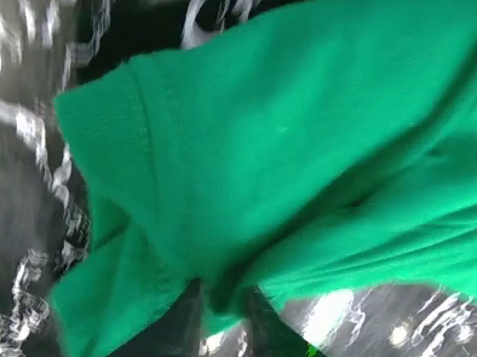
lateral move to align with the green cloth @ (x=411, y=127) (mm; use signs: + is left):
-52
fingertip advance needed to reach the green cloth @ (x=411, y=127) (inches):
0.9
